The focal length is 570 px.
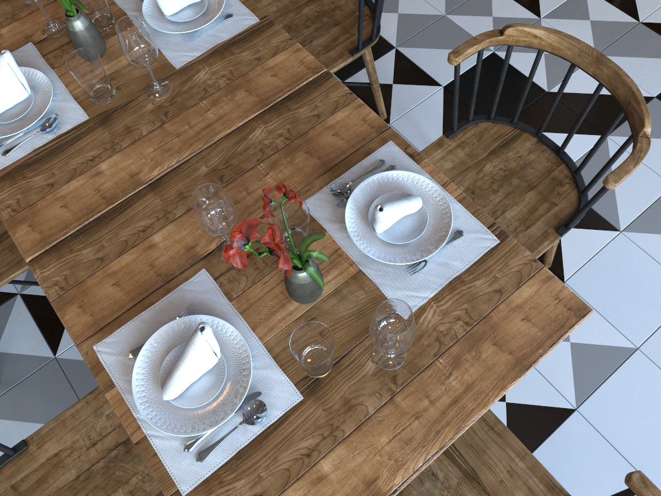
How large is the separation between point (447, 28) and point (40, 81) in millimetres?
1751

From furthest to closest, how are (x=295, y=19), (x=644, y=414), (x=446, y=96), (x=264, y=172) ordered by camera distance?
1. (x=446, y=96)
2. (x=295, y=19)
3. (x=644, y=414)
4. (x=264, y=172)

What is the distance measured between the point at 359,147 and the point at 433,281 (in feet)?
1.23

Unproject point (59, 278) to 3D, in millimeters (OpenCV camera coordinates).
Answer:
(-583, 118, 1231)

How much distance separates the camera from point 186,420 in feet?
3.51

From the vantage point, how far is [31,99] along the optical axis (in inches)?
57.8

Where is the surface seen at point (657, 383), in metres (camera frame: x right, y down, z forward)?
(1.03, 0.50, 1.80)

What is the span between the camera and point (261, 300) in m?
1.18

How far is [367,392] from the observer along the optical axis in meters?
1.08

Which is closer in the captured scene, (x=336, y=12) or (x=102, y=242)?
(x=102, y=242)

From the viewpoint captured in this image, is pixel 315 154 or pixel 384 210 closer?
pixel 384 210

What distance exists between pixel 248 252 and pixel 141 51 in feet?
1.73

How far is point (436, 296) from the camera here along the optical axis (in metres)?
1.17

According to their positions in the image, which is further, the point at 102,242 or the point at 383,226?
the point at 102,242

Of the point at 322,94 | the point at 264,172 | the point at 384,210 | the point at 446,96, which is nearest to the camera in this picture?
the point at 384,210

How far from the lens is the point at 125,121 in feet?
4.69

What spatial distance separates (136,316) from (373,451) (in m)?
0.55

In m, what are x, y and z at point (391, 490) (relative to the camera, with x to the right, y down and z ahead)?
(0.11, 0.47, 1.00)

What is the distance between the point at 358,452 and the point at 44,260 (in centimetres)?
78

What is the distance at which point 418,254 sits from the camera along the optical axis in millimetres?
1206

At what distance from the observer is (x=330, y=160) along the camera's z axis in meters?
1.34

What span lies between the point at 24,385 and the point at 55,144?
0.95 m

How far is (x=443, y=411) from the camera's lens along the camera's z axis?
106cm
